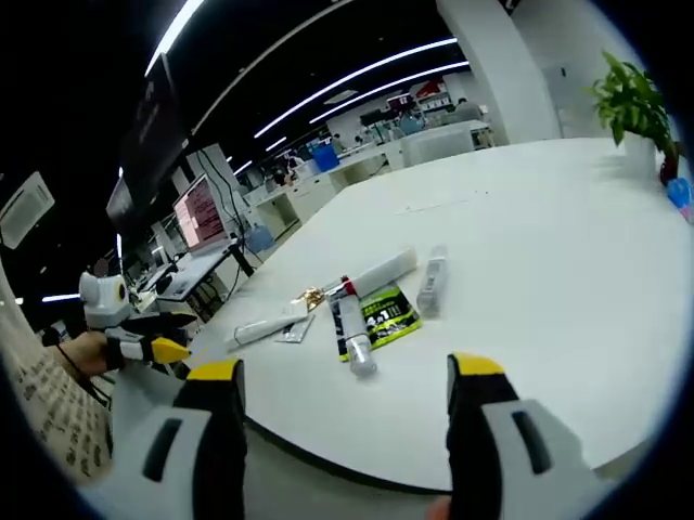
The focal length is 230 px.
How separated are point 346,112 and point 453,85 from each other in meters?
3.09

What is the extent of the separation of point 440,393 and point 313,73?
4816 mm

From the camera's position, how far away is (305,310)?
39.6 cm

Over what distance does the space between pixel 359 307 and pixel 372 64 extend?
4.94 meters

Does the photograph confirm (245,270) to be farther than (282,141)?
No

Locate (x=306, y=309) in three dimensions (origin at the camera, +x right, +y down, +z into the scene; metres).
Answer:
(-0.069, 0.090, 0.398)

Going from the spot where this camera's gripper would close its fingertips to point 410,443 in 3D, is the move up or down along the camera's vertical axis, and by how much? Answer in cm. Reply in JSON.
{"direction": "down", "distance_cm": 11.3}

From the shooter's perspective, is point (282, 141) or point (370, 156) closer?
point (370, 156)

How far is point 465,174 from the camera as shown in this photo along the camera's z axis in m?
0.65

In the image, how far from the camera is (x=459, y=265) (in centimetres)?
32.8

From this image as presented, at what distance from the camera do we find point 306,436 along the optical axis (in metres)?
0.19

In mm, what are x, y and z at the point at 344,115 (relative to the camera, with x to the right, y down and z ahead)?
(-17, -3776, 5125)

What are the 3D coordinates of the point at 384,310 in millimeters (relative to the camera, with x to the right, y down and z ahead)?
(56, 73, 317)

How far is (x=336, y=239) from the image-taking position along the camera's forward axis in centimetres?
64.0

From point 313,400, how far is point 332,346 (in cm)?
8.8

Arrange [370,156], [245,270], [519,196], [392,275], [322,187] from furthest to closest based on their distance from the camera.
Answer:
[322,187]
[370,156]
[245,270]
[519,196]
[392,275]

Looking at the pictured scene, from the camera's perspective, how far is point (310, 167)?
2.92 m

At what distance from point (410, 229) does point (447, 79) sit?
256.75 inches

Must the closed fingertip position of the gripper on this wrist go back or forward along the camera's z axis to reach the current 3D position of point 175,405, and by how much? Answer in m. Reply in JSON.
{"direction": "back", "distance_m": 0.073}

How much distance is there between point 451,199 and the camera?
0.54 m

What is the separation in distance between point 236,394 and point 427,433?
0.576ft

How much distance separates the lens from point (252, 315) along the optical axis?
19.00 inches

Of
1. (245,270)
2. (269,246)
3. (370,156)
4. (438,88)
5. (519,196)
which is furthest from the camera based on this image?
(438,88)

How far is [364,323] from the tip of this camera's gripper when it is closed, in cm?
16.2

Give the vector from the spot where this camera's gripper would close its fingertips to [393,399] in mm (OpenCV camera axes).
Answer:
(39, 91, 74)

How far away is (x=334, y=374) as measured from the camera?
26.2 centimetres
